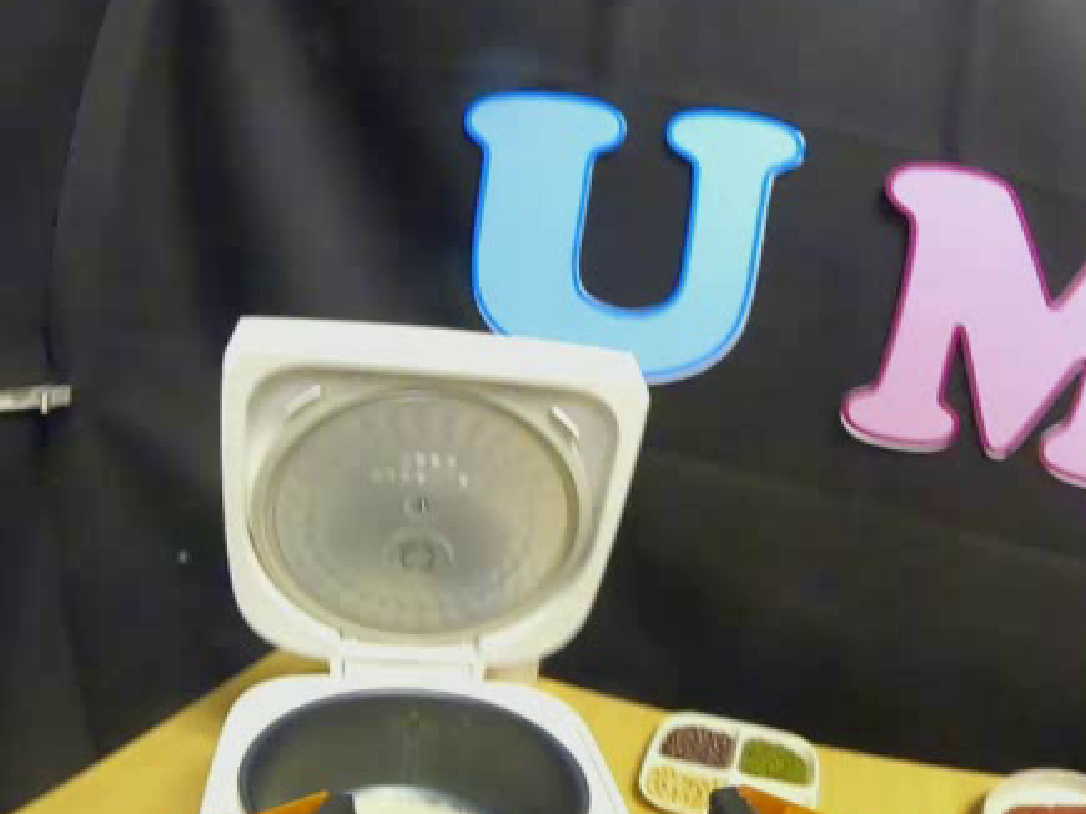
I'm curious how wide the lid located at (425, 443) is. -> Around 24.2 cm, I'd say.
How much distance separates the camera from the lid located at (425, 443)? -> 45.3 cm.
